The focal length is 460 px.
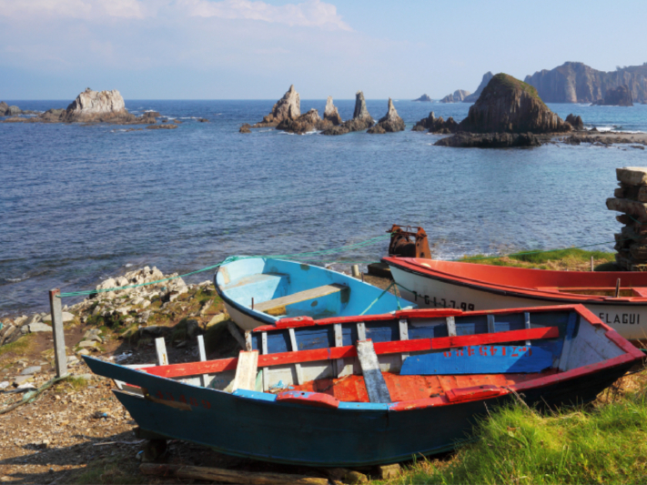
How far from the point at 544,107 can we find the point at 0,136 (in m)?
82.2

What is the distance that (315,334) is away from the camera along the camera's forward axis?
6376mm

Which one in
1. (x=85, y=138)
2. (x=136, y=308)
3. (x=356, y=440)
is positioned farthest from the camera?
(x=85, y=138)

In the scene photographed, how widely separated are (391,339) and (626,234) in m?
6.74

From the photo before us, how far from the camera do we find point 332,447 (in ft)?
15.9

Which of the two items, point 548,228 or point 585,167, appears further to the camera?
point 585,167

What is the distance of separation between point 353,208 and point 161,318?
15803 millimetres

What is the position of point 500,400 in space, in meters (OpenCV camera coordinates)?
(1.90, 1.70, 4.85)

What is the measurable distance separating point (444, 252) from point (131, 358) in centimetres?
1183

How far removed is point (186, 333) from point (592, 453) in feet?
26.2

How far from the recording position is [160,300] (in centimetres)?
1252

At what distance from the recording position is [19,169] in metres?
40.5

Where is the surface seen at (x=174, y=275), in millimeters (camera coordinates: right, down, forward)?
(-4917, 1081, 15184)

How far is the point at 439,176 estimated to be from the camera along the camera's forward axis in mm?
36182

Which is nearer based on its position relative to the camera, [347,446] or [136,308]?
[347,446]

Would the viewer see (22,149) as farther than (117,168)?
Yes

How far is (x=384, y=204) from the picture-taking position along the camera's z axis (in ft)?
86.9

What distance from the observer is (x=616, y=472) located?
346cm

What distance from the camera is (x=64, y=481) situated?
16.8ft

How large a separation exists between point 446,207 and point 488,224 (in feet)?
13.1

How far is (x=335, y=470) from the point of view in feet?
16.3

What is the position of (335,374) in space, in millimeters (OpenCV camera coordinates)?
(164, 1799, 6217)

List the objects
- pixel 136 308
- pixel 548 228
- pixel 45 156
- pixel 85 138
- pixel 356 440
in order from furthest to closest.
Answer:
pixel 85 138
pixel 45 156
pixel 548 228
pixel 136 308
pixel 356 440
